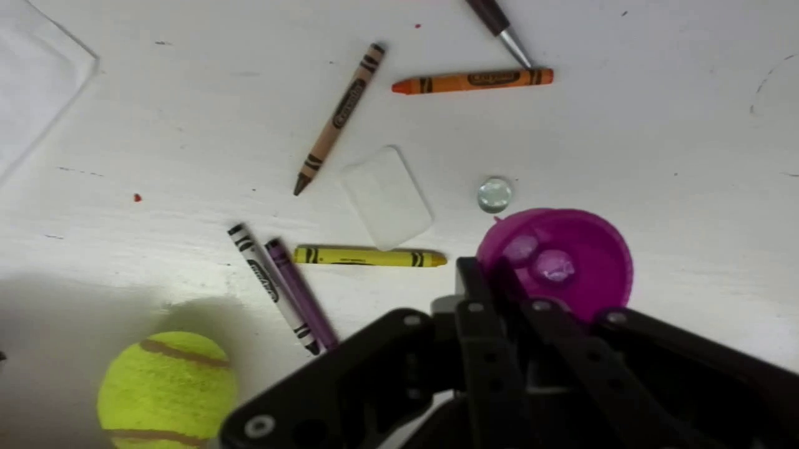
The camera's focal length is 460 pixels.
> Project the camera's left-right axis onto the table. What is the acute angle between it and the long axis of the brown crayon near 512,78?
4 degrees
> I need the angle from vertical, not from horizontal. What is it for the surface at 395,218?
90 degrees
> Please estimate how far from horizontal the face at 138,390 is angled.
33 degrees
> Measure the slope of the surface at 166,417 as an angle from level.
19 degrees
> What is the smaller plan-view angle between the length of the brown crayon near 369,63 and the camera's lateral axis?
59 degrees
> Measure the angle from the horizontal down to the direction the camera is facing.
78 degrees
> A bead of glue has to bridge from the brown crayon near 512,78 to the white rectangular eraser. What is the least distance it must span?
3 centimetres
